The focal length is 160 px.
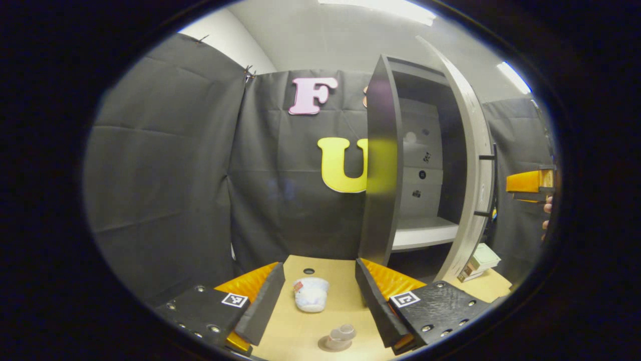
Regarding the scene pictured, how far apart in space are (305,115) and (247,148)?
0.47m

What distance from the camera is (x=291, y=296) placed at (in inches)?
23.86

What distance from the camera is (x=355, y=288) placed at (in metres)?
0.67

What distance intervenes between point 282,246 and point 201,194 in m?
0.68

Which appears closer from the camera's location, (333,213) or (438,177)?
(438,177)

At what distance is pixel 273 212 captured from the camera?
101.0 centimetres

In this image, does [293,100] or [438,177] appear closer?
[438,177]

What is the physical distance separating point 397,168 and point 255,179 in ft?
2.84

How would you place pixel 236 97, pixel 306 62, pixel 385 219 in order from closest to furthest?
pixel 385 219 → pixel 236 97 → pixel 306 62

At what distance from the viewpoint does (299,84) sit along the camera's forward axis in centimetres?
98.8

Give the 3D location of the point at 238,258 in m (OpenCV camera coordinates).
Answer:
(-0.646, 0.679, 1.014)

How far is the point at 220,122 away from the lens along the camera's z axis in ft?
2.79

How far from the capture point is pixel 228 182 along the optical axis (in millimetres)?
983

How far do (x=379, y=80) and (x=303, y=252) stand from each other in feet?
4.01

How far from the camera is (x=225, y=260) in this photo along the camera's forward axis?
2.802 ft

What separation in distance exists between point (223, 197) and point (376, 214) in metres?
0.93

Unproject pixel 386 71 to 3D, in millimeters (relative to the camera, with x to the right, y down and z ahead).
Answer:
(227, -427, 379)

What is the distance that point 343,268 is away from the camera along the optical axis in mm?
876

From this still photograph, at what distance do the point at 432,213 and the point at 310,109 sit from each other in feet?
3.56

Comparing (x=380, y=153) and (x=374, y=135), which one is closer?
(x=380, y=153)

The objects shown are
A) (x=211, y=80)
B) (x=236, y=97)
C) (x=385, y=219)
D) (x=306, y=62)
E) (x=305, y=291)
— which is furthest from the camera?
(x=306, y=62)

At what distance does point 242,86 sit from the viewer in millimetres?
944

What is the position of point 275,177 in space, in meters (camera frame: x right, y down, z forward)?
(-0.288, -0.041, 1.003)
